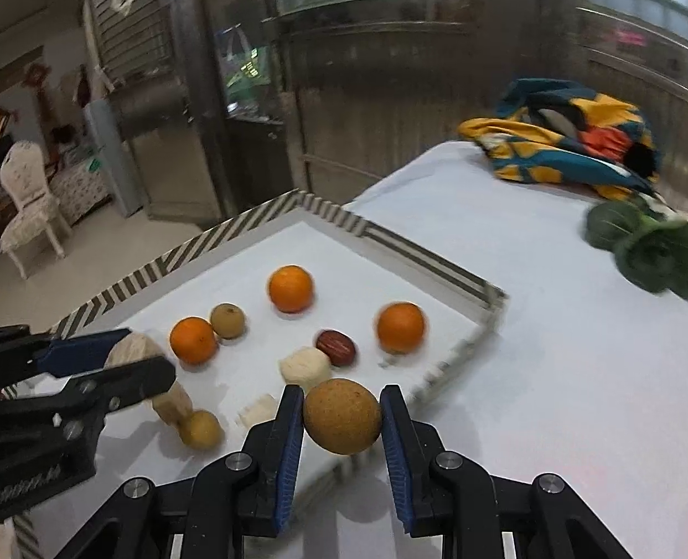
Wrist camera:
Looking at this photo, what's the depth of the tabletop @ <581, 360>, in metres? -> 0.192 m
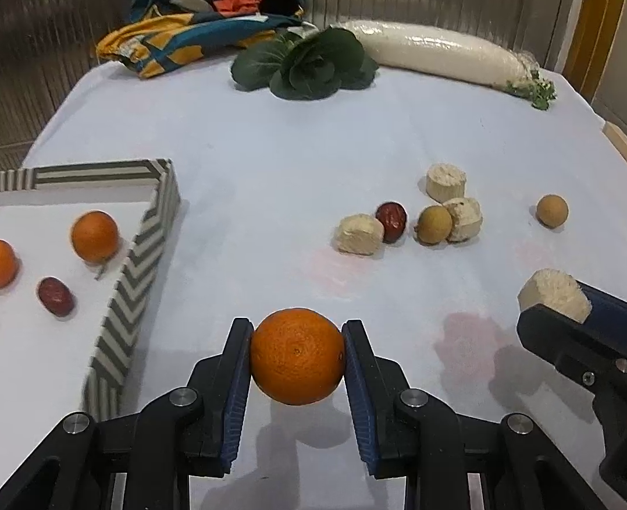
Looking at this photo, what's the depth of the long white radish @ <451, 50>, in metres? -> 0.399 m
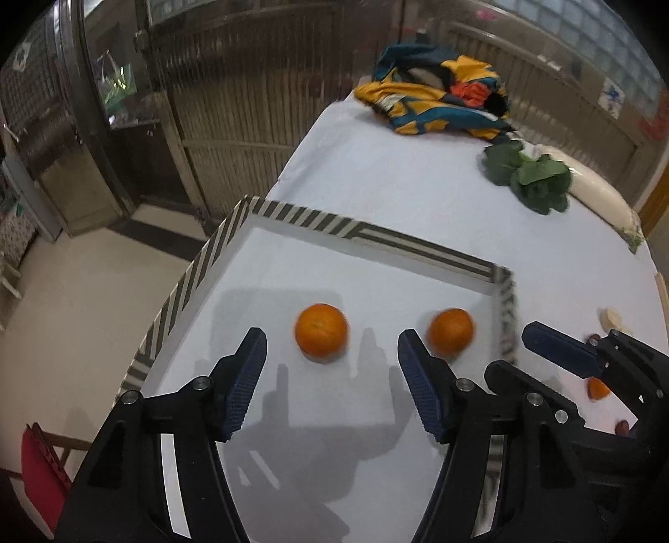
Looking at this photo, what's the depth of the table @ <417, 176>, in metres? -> 0.282 m
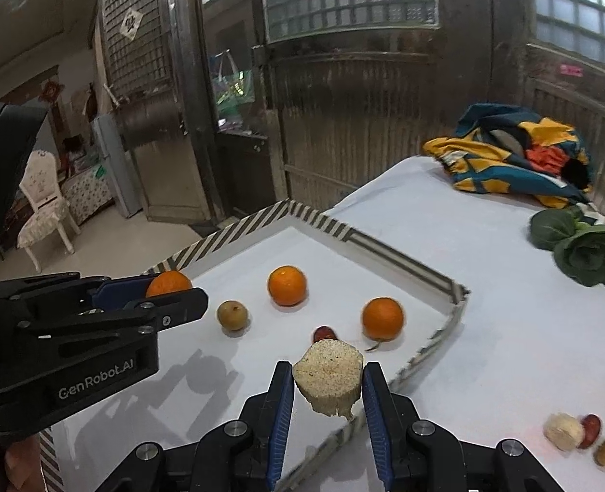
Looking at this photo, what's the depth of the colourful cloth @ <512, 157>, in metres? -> 0.373 m
